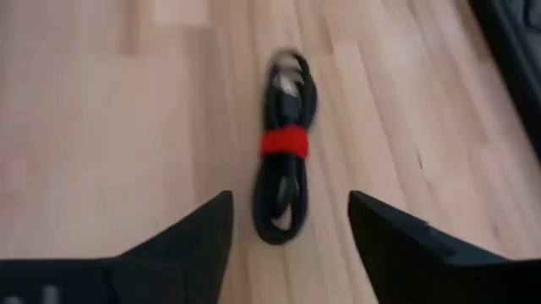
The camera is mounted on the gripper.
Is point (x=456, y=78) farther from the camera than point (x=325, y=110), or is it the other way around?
Point (x=456, y=78)

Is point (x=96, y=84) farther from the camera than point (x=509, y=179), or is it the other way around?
Point (x=509, y=179)

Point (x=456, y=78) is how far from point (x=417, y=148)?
8.4 centimeters

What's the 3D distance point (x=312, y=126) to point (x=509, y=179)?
16.8 centimeters

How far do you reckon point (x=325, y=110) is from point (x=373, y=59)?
6.7 centimeters

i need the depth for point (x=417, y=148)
21.1 centimeters

